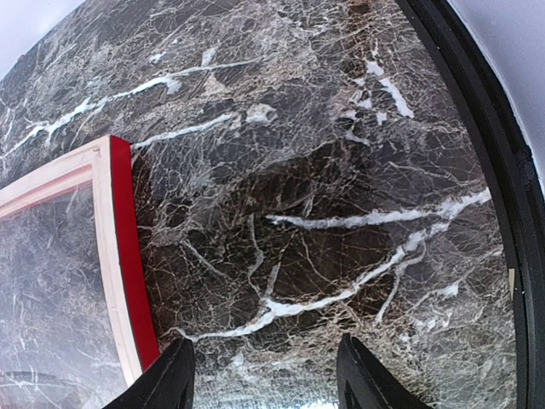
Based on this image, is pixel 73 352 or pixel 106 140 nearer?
pixel 106 140

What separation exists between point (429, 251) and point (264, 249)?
8.3 cm

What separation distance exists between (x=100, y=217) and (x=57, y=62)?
0.19 metres

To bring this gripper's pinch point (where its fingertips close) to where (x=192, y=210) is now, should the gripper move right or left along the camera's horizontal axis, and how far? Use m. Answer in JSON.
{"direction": "left", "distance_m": 0.040}

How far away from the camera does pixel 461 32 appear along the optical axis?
0.459 ft

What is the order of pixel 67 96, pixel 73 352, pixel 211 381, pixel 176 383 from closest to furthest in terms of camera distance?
1. pixel 176 383
2. pixel 211 381
3. pixel 73 352
4. pixel 67 96

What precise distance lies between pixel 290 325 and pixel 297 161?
0.08 m

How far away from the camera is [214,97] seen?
6.32 inches

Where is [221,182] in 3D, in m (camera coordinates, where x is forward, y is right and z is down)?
(0.155, -0.023, -0.012)

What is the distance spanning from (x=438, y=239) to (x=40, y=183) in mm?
258

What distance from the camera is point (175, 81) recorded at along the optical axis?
16.9 centimetres

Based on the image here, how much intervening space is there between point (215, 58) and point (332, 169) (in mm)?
99

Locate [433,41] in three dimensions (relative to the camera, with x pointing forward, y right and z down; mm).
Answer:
(136, 101, -98)

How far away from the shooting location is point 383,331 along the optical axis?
0.13 meters

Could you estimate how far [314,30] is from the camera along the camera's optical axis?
0.15m

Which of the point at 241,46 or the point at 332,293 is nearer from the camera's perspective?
the point at 332,293

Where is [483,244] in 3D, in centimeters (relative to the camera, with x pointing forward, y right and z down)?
(11.8, 11.0, 2.0)

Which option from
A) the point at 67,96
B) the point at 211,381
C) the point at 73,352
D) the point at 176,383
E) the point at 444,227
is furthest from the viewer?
the point at 67,96

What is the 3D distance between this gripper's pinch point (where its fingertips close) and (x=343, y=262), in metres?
0.06

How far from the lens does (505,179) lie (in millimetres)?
122

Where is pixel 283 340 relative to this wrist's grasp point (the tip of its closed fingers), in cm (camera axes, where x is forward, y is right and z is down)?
(4.6, 0.9, 1.8)

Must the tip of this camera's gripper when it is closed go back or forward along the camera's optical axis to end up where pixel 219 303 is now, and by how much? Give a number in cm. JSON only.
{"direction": "forward", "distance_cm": 5.6}

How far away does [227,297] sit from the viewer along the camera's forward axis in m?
0.15

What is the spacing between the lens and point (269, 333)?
14.1 centimetres

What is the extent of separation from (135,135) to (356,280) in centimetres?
15.6

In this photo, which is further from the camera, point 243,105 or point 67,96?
point 67,96

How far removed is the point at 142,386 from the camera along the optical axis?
61 mm
